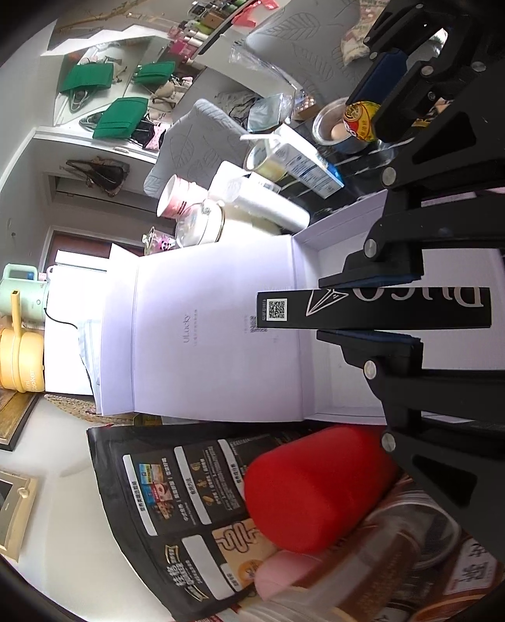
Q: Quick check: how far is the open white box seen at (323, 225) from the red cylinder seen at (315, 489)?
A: about 26.6 cm
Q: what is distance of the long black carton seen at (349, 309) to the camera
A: about 10.0 cm
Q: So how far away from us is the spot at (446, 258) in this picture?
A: about 19.1 cm
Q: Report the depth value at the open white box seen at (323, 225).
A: about 26.6 cm
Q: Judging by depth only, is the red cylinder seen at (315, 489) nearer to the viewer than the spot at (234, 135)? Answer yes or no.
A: yes
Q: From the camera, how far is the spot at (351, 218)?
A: about 24.8 cm
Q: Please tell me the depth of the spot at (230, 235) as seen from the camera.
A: about 31.3 cm
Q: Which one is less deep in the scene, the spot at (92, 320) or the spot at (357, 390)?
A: the spot at (357, 390)
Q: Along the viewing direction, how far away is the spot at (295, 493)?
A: about 12.8 cm
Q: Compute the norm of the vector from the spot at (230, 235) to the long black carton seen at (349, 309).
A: about 25.1 cm
